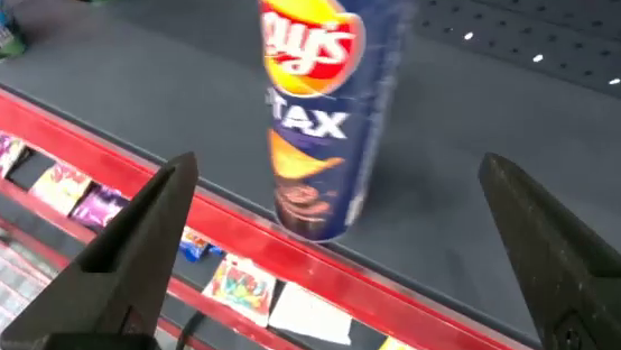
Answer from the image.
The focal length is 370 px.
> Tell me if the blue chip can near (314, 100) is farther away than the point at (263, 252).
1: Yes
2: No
2
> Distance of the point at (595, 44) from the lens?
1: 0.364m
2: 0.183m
1
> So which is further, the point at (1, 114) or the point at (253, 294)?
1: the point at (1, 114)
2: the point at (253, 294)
2
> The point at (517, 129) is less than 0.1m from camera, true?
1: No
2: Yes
1
